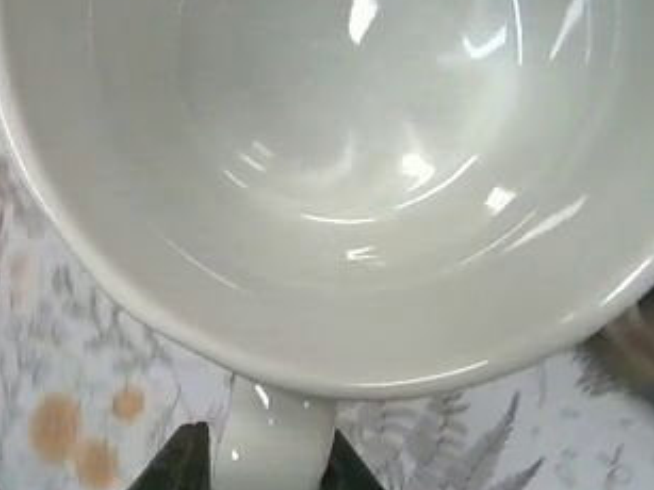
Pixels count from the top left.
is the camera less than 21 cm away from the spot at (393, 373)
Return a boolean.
True

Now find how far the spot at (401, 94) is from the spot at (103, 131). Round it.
4 cm

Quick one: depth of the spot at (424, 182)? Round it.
12 cm

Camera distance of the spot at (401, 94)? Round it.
12 cm

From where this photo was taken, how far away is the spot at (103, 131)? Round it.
11 cm

